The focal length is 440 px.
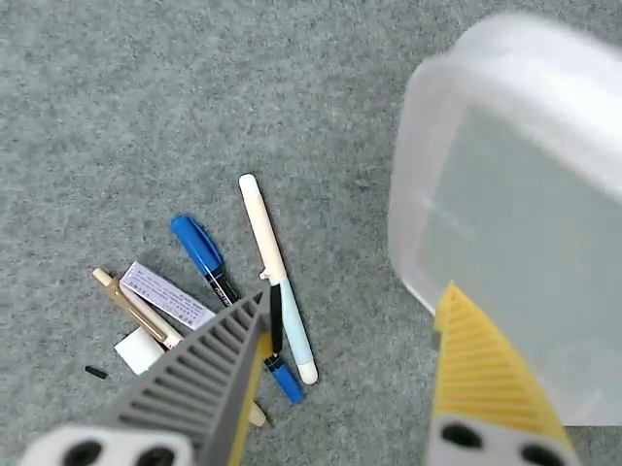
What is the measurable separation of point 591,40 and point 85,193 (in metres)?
0.414

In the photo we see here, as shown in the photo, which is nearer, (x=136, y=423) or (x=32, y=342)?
(x=136, y=423)

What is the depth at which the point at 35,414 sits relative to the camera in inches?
9.98

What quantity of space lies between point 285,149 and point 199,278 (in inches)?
4.06

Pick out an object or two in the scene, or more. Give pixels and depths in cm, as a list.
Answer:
- blue pen (208, 253): 27.4 cm
- labelled eraser (168, 295): 26.1 cm

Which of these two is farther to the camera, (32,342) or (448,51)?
(448,51)

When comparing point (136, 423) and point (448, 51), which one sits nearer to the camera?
point (136, 423)

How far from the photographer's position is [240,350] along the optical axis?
10.0 cm

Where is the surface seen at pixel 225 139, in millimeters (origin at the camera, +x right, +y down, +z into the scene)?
(-49, -59, 293)

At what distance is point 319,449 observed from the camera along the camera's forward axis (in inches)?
11.33

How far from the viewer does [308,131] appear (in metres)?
0.306

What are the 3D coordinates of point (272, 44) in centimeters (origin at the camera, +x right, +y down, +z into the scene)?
(-1.9, -12.7, 30.6)

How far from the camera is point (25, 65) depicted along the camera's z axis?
0.270 m

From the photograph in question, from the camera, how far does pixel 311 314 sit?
29.5cm

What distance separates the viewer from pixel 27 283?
0.259 meters

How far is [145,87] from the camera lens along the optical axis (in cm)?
28.4

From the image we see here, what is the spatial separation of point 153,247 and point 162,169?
1.96 inches

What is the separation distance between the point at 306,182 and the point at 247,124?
5.5 cm
